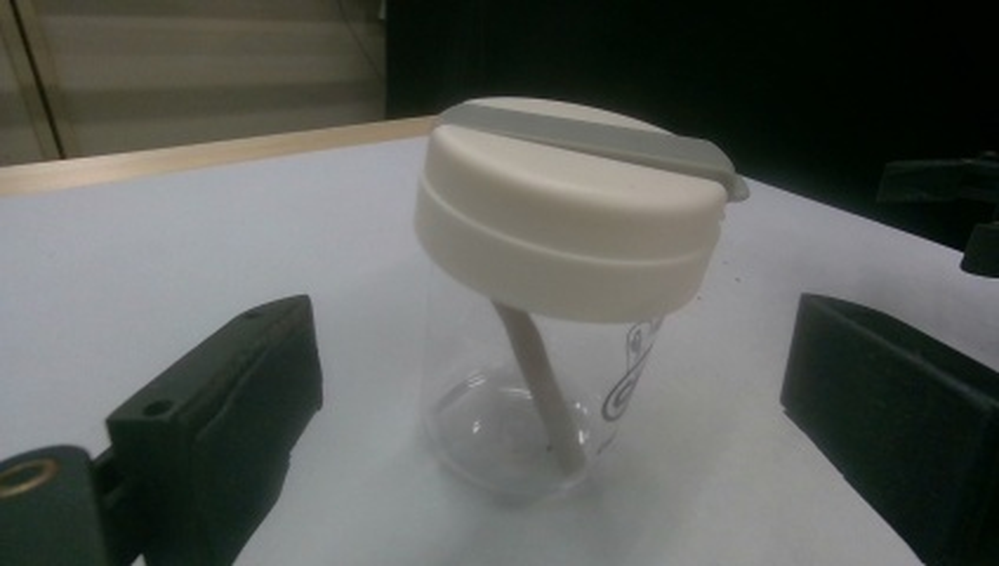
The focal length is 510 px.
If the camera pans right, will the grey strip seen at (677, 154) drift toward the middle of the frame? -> yes
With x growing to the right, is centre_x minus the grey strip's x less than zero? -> yes
